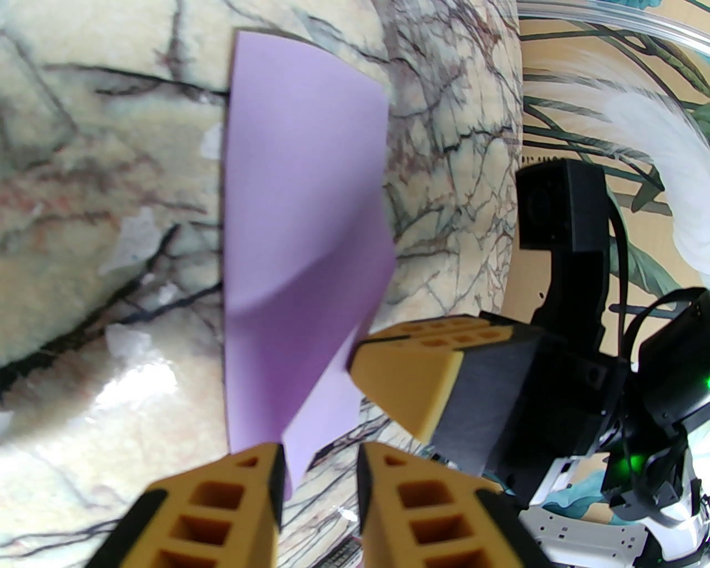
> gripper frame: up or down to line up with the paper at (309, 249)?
up
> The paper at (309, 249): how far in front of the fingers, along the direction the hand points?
80 millimeters
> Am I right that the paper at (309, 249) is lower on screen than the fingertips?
no
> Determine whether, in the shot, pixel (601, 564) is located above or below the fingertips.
below
